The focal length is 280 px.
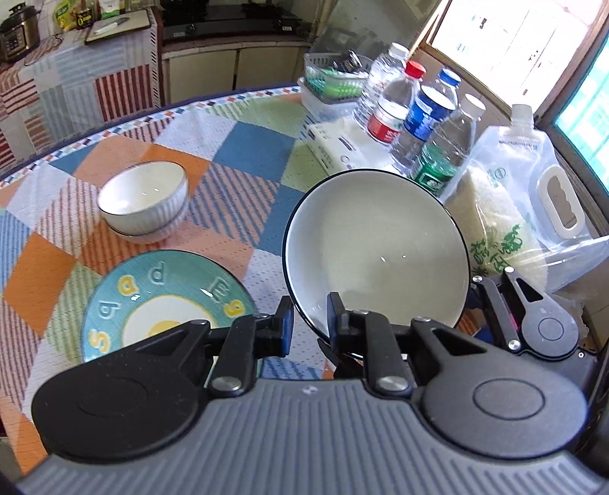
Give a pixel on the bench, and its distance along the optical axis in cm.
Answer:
(236, 152), 46.4 cm

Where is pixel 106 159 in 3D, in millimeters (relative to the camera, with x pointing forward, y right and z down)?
(398, -357, -134)

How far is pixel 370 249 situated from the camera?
0.172m

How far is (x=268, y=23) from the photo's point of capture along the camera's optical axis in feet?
3.542

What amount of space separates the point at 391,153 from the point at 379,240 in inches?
13.26

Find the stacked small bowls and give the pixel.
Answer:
(143, 202)

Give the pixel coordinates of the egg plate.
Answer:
(164, 301)

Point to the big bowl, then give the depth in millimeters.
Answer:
(377, 259), 172 millimeters

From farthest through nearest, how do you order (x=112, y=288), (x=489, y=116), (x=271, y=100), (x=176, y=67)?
(x=176, y=67) → (x=489, y=116) → (x=271, y=100) → (x=112, y=288)

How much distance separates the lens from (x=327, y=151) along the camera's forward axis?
0.443m

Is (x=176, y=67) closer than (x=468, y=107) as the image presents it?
No

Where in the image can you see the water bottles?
(438, 152)

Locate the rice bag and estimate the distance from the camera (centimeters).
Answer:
[506, 229], 29.9 centimeters

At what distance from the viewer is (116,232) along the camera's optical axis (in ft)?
0.916

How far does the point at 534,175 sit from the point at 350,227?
0.943ft

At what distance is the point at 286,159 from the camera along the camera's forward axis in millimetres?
478

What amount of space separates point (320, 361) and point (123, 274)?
0.250m

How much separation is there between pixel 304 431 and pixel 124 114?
55.54 inches

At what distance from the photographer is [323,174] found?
1.570 ft

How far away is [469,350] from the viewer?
0.239 feet

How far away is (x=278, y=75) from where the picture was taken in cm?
132.1

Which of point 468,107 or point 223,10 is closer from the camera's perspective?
point 468,107

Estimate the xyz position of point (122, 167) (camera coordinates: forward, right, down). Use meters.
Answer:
(0.398, -0.313, -0.114)
